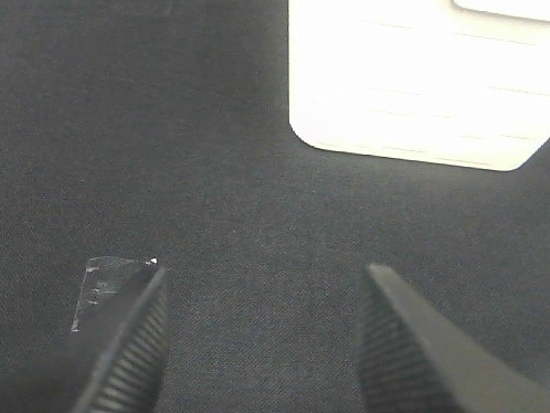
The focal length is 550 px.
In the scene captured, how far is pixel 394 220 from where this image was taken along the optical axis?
0.434 m

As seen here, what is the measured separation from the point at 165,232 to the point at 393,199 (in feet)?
0.598

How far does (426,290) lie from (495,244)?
0.253 feet

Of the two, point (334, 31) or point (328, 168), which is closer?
point (334, 31)

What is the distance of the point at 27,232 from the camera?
37.5 centimetres

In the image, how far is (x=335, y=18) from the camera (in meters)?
0.353

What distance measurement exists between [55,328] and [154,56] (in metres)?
0.252

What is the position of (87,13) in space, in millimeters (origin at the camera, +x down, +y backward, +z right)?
(-179, -500, -174)

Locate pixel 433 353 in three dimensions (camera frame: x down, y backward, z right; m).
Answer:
(0.023, -0.088, 0.024)

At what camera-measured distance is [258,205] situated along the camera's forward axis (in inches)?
16.53

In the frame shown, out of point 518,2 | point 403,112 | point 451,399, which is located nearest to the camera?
point 451,399

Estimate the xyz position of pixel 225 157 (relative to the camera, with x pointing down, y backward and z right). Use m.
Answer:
(-0.039, -0.439, -0.039)

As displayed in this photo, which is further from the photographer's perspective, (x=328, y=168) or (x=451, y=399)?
(x=328, y=168)

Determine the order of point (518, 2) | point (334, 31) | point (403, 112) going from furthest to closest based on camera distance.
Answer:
point (403, 112)
point (334, 31)
point (518, 2)

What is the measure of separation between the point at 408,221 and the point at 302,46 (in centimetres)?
15.8

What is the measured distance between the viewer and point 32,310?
34.8 centimetres

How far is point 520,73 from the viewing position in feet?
1.232

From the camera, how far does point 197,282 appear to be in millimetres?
378

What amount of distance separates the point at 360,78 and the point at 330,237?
0.389 feet

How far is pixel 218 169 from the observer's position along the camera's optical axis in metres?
0.431

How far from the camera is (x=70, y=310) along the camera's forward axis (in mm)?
352

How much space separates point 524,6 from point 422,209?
0.578ft
